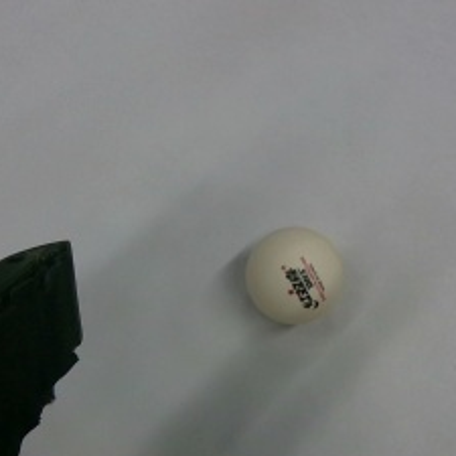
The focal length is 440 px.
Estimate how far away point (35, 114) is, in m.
0.23
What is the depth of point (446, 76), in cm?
25.1
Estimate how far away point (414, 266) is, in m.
0.20
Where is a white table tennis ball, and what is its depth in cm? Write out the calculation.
Position in the image: (292, 274)
Edges: (246, 275), (341, 275)
Size in the image = 341 - 246 = 95 px
Actual size: about 3.7 cm
Depth = focal length * actual size / size in the image = 440 * 3.7 / 95 = 17.1 cm
